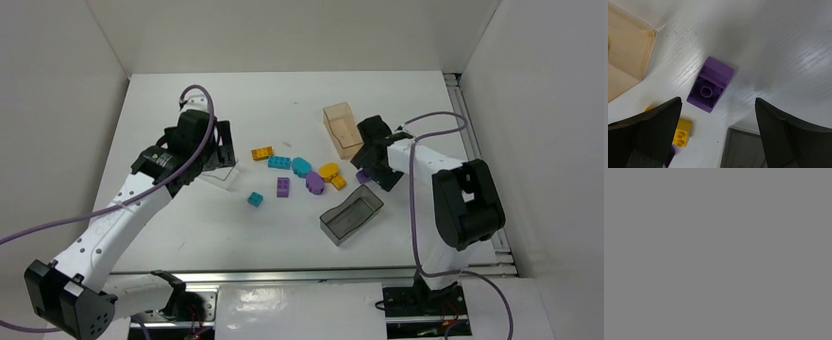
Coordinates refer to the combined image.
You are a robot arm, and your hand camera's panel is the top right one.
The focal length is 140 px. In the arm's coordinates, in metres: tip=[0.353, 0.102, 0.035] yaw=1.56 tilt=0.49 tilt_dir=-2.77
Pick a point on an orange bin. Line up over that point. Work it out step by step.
Orange bin: pixel (629, 52)
Where the gripper would land: (719, 97)
Error right in the image ≈ -0.114 m
Error up in the image ≈ 0.045 m
Image right, in the arm's axes = (cos(yaw), sin(yaw)) = (cos(1.56), sin(1.56)) = (0.011, 1.000)
Image up, in the arm's axes = (-sin(yaw), cos(yaw)) = (-1.000, 0.011)
Move = error right * image right + error up * image up = -0.114 * (0.011, 1.000) + 0.045 * (-1.000, 0.011) = (-0.046, -0.114) m
Target = tip + move = (0.353, 0.102) + (-0.046, -0.114) = (0.307, -0.012) m
Distance to move = sqrt((-0.046)^2 + (-0.114)^2) = 0.123 m
Lined up before the move (within 0.02 m)? 0.123 >= 0.02, so no
